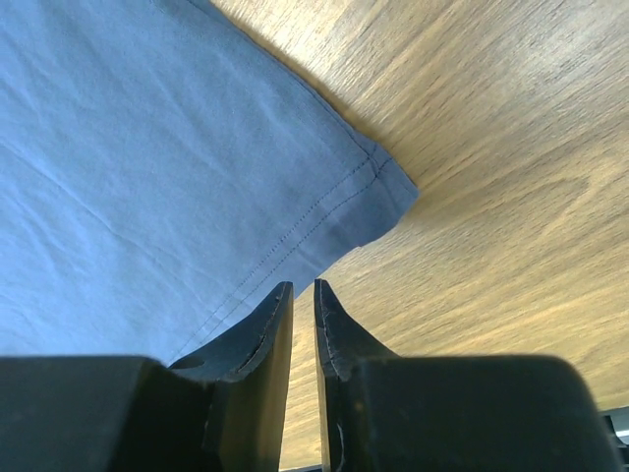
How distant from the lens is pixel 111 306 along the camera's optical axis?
24.7 centimetres

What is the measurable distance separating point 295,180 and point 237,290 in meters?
0.079

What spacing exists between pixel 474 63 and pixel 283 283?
93 millimetres

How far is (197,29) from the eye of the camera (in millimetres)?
130

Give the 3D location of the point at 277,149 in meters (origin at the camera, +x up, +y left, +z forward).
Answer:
(0.034, 0.015, 0.148)

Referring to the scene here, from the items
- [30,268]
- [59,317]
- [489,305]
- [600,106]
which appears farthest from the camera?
[59,317]

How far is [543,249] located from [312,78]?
10.3cm

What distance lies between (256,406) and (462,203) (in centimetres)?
10.4

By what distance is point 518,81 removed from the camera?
0.112 meters

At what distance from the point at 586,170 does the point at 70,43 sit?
0.188m

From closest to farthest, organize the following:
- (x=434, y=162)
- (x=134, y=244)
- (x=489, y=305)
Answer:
(x=434, y=162) → (x=489, y=305) → (x=134, y=244)

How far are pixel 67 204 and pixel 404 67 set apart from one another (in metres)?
0.181

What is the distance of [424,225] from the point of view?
0.492ft

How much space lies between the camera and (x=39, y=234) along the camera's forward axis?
22.3 cm

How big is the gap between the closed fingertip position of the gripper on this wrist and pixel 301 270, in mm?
32

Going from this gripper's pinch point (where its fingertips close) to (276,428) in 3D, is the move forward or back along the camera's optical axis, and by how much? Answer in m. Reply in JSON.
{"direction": "back", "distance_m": 0.047}

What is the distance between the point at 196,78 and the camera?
5.52 inches

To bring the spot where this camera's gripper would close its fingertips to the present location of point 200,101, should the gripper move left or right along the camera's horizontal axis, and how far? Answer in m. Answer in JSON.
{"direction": "left", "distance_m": 0.039}

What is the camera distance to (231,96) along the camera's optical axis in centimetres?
14.1

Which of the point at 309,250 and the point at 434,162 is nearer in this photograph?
the point at 434,162

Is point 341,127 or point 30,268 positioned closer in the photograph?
point 341,127

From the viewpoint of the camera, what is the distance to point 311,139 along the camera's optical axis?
139 mm

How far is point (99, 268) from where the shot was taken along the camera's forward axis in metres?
0.227

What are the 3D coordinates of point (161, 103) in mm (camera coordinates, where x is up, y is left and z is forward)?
(53, 60, 150)

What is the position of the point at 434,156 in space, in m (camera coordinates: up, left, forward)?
(0.028, -0.041, 0.133)

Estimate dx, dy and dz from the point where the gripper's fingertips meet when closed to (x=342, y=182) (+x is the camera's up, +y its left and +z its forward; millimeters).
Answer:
(40, -15, -4)
